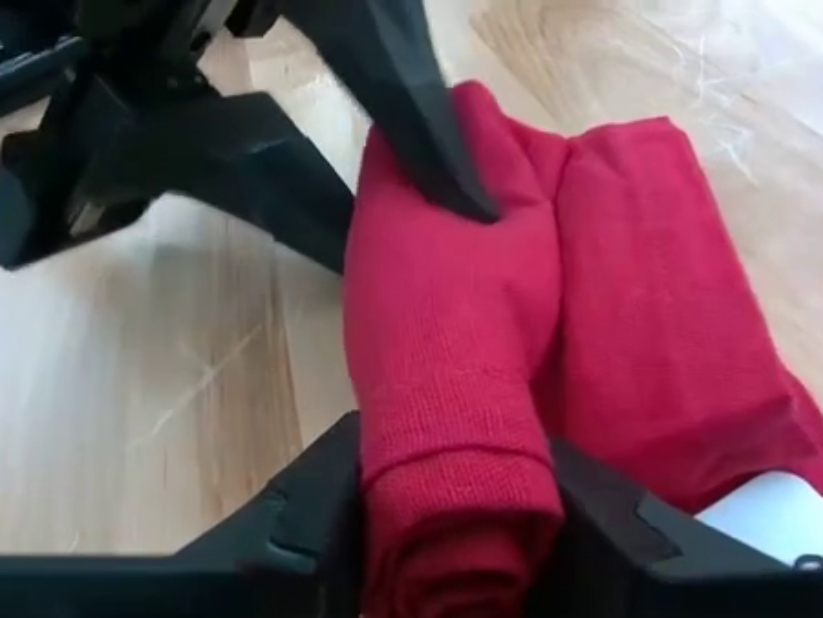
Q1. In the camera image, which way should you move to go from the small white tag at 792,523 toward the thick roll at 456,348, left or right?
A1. left

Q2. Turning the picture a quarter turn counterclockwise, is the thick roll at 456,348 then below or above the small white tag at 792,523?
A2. below

